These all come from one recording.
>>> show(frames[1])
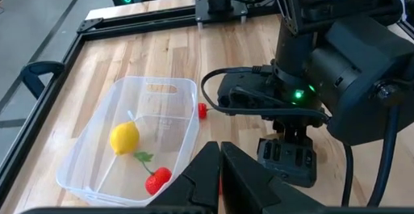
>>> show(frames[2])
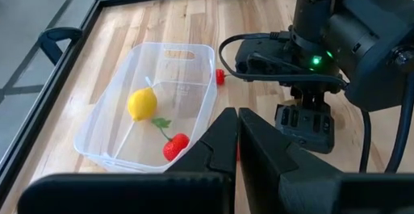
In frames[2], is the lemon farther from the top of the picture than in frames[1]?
no
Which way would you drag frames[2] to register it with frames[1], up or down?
down
